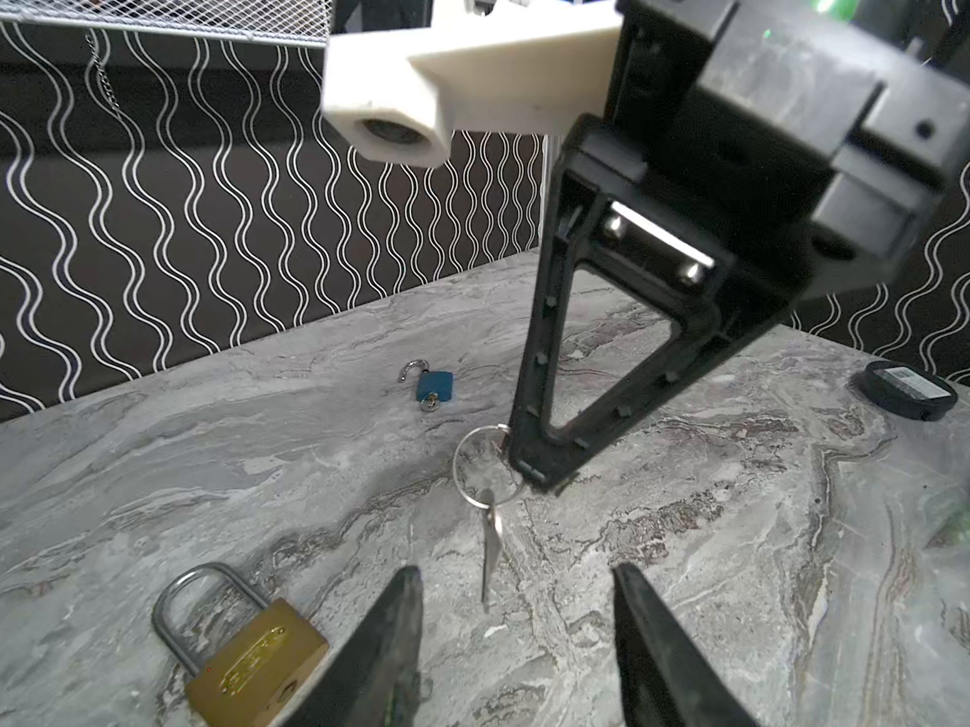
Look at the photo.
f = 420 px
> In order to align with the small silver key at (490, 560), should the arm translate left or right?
I'm going with left.
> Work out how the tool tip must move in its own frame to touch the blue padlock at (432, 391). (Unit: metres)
It's 0.089 m left, 0.150 m down and 0.322 m forward.
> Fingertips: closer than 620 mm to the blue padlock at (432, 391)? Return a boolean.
True
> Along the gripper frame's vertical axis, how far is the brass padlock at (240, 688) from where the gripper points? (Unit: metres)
You'd move 0.163 m down.
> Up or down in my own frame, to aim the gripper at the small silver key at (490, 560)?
Go down.
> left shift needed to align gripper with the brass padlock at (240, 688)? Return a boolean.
True
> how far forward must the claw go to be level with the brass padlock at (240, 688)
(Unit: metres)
0.065 m forward.
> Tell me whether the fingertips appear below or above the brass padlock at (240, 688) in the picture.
The fingertips appear above the brass padlock at (240, 688) in the picture.
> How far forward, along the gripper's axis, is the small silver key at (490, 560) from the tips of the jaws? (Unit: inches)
Looks like 5.5 in.
